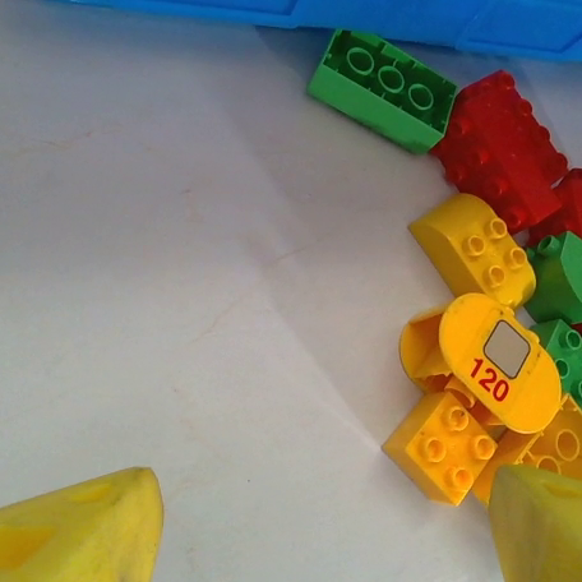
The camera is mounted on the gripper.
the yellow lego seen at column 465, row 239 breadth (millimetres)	35
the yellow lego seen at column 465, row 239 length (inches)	2.3
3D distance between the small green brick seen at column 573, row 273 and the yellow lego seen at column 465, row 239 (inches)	2.1
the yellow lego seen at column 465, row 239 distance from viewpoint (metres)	0.219
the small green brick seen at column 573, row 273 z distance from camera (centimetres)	22.3
